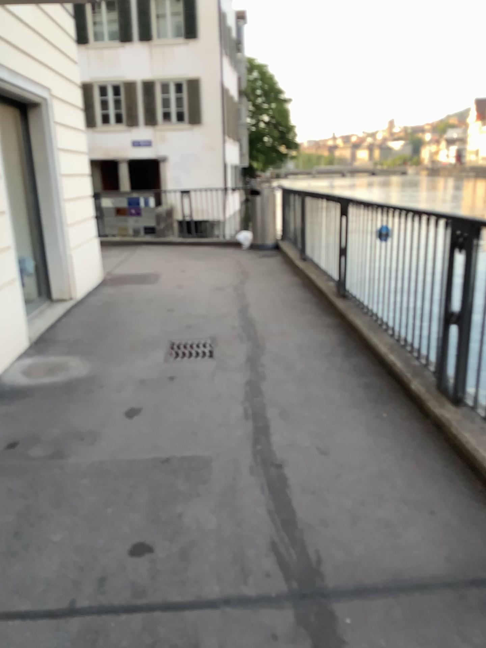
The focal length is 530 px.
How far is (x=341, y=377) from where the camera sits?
370cm

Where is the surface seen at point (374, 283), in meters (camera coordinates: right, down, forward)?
(1.06, -0.31, 4.32)

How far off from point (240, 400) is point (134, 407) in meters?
0.67

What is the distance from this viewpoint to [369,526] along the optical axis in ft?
7.04

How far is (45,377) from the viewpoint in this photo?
385 centimetres

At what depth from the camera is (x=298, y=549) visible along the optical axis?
6.68 feet

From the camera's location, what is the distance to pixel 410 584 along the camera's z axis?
185 centimetres

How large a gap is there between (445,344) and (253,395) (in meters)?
1.21

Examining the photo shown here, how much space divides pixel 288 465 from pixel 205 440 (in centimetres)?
52

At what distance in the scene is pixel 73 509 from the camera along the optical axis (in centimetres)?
231

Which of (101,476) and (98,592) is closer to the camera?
(98,592)

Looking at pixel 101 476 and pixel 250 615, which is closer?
pixel 250 615

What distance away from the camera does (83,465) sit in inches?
105

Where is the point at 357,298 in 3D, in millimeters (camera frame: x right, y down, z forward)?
(1032, -214, 4883)

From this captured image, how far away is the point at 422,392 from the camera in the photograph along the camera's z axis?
122 inches

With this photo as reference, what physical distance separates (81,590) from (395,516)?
1.24m

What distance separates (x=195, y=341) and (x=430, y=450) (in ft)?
7.91

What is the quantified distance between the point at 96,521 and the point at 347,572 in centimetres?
104

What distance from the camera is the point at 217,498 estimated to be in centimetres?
237

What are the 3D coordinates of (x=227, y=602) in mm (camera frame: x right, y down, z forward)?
(-54, 942, 1795)
